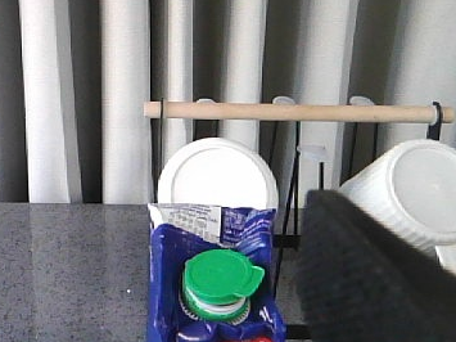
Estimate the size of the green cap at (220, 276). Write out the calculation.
Physical size ≈ 3.3 cm
Opposite edges: (201, 316), (234, 251)
Size in the image = sqrt((234 - 201)^2 + (316 - 251)^2) = 73 px
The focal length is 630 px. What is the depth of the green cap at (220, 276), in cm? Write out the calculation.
Distance = focal length * physical size / size in the image = 630 * 3.3 / 73 = 28.5 cm
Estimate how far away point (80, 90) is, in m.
0.679
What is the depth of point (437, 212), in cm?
44.1
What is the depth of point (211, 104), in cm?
52.1
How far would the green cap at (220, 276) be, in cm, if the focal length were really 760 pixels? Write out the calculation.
Distance = focal length * physical size / size in the image = 760 * 3.3 / 73 = 34.4 cm
